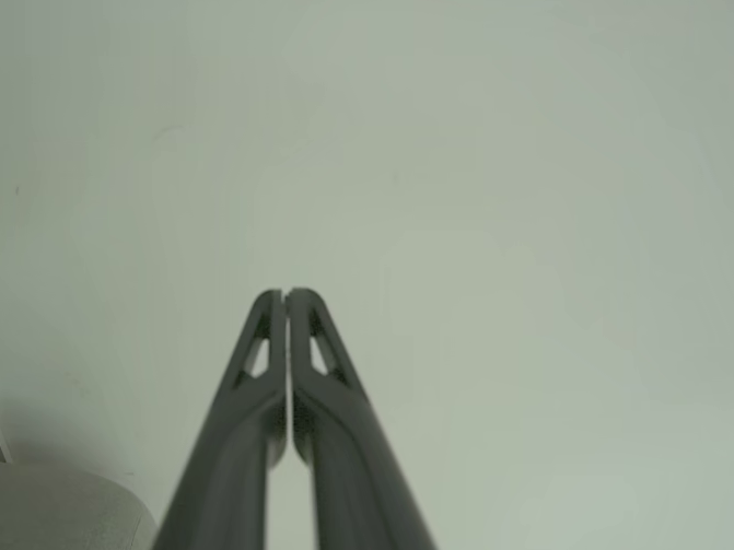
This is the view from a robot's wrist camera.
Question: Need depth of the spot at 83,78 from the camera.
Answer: ~485 mm

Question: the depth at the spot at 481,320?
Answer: ~707 mm

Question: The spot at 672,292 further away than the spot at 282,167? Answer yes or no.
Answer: Yes

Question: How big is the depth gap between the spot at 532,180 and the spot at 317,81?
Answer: ~90 mm

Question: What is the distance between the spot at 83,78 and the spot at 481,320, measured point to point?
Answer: ~540 mm

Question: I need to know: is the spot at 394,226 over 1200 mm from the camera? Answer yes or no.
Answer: No

